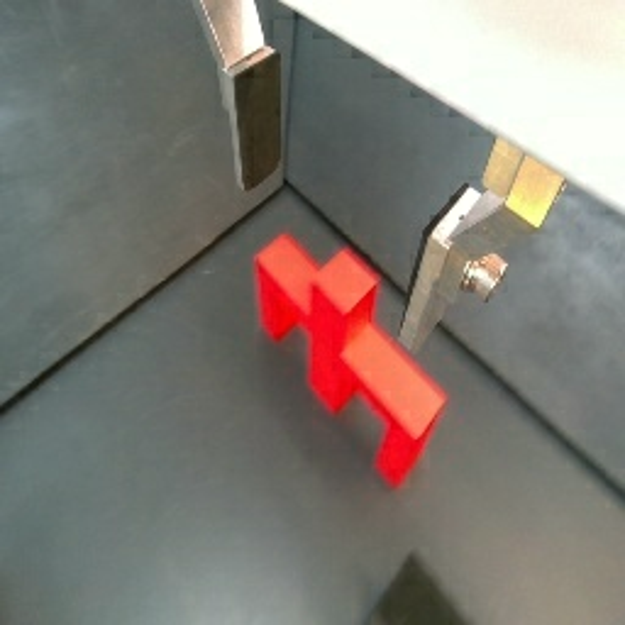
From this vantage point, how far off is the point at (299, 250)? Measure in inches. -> 11.9
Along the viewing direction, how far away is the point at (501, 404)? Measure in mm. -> 315
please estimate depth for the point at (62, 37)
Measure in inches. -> 12.3
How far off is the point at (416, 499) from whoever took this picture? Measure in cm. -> 27.8
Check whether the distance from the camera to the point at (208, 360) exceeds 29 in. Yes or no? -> No
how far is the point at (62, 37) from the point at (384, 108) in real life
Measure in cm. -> 28.0
